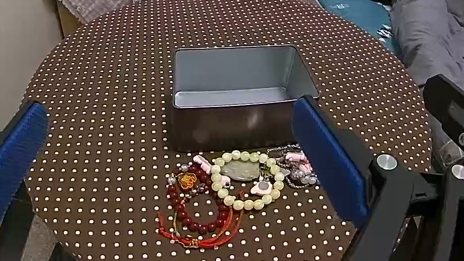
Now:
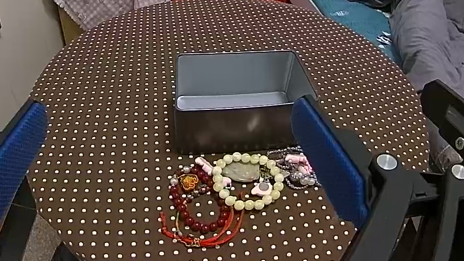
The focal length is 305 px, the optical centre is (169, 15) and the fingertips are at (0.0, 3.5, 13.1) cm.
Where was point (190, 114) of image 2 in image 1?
[188, 111]
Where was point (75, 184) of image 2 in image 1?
[71, 183]
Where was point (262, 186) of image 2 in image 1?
[262, 185]
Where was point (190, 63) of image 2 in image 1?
[188, 58]
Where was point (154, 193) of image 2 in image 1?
[151, 192]
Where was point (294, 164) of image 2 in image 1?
[295, 163]
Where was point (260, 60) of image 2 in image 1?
[260, 55]
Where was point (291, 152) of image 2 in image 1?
[292, 150]
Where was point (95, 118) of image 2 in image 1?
[91, 115]
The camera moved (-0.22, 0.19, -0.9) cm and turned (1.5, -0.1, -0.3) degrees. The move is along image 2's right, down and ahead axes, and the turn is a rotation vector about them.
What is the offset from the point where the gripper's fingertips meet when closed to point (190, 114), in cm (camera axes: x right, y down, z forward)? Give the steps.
In image 1: (188, 111)
Lens distortion: small
Corrected for the turn = (188, 111) rotated by (-1.5, 0.1, 0.3) degrees = (188, 120)
Parallax in y = 120 - 114 = 6 px, too small to triangulate
Estimated depth ≈ 26.5 cm
Right of the camera ≈ 1.9 cm
Down from the camera ≈ 8.8 cm
Offset = (right, down, depth) - fingertips = (1.9, 8.8, 26.5) - (0.0, 3.5, 13.1) = (1.9, 5.3, 13.4) cm
Is that point where the fingertips would close? no
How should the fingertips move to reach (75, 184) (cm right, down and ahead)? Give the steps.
In image 1: (71, 183)
Lens distortion: too large to triangulate
Estimated depth ≈ 25.6 cm
Right of the camera ≈ -9.3 cm
Down from the camera ≈ 16.6 cm
Offset = (right, down, depth) - fingertips = (-9.3, 16.6, 25.6) - (0.0, 3.5, 13.1) = (-9.3, 13.1, 12.5) cm
Is that point where the fingertips would close? no
